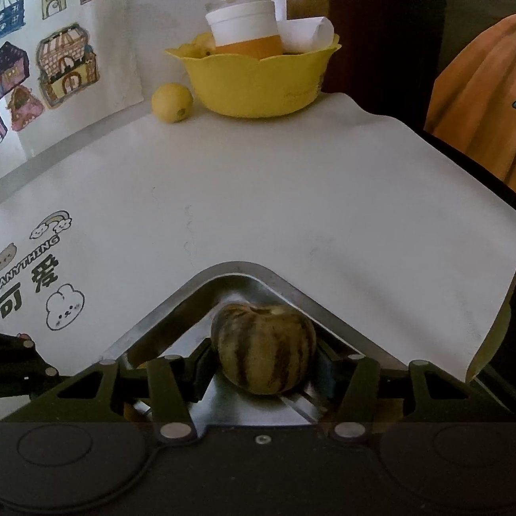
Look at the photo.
If a second camera were placed far out along the first camera's view direction, facing back at it, which object would it see as more distant, the striped fruit at (265, 346) or the lemon at (172, 101)?
a: the striped fruit
b: the lemon
a

If you read the image row by row starting at the top edge, which of the lemon at (172, 101) or the striped fruit at (265, 346) comes up first?
a: the lemon
b: the striped fruit
a

If the items were numbered upward starting from the bottom of the picture, which of the lemon at (172, 101) or the striped fruit at (265, 346) gets the smaller number?
a: the lemon
b: the striped fruit
b

Which way would a fan aimed from the lemon at (172, 101) at the striped fruit at (265, 346) push the air, left or right as seen by the camera?
a: left
b: right
b

If you reflected this image in a mirror held along its bottom edge, would the reflection show the striped fruit at (265, 346) to the left or right of the lemon at (172, 101)?
a: right
b: left
a

